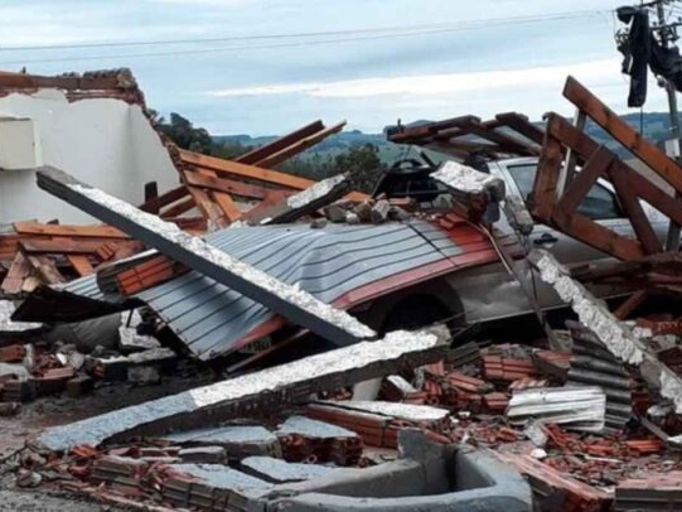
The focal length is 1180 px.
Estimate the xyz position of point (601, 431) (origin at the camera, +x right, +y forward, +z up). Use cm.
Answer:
(186, 842, -125)

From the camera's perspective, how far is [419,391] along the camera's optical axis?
948 cm

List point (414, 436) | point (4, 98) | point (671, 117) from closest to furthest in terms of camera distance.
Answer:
point (414, 436) < point (4, 98) < point (671, 117)

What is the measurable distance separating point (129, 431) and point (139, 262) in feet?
9.19

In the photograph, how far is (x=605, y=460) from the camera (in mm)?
7794

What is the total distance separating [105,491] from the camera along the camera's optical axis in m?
7.30

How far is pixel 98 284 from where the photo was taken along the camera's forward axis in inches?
414

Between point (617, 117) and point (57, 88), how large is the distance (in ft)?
40.5

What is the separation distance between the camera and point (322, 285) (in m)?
10.1

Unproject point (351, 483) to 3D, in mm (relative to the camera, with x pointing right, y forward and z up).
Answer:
(47, 5517, -1065)

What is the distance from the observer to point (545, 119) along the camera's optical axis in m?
11.3

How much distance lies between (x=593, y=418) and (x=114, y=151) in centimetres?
1465

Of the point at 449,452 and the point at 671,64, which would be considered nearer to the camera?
the point at 449,452

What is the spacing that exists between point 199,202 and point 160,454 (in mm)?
8763

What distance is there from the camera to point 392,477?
18.5ft

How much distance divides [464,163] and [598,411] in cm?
431

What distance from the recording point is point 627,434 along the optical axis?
847 centimetres

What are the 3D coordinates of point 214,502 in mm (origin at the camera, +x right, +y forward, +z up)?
(-727, 6785, -1421)

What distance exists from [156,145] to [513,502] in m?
17.4

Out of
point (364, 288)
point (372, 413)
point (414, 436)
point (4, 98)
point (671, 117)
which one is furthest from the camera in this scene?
point (671, 117)

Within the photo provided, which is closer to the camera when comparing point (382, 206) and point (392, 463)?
point (392, 463)

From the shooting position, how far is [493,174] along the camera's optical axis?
463 inches

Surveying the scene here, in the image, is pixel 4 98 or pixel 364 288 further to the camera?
pixel 4 98
